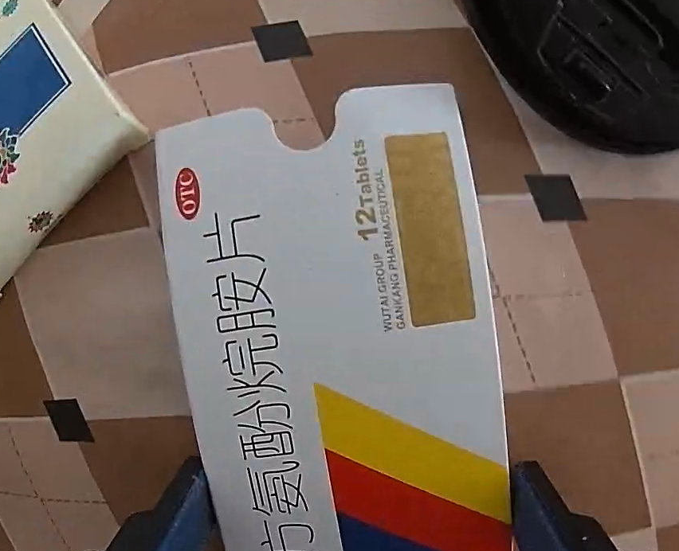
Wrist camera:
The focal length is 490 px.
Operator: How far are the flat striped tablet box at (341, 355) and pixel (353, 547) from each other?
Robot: approx. 55 mm
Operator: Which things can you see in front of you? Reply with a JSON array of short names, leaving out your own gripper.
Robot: ["white medicine box", "cream packet with a blue panel", "black rounded object", "patterned brown and pink surface"]
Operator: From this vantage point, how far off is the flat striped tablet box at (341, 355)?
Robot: approx. 124 mm
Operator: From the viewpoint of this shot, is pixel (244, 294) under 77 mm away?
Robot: no
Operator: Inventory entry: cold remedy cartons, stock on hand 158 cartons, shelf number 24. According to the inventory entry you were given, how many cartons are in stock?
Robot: The entry lists 158 cartons in stock.
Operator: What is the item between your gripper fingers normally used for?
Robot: It is normally used to package and store medicine tablets.
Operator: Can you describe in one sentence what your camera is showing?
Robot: A white medicine box with yellow, red and blue stripes sits between dark gripper fingers above a brown and pink patterned surface, with a cream packet and a black rounded object nearby.
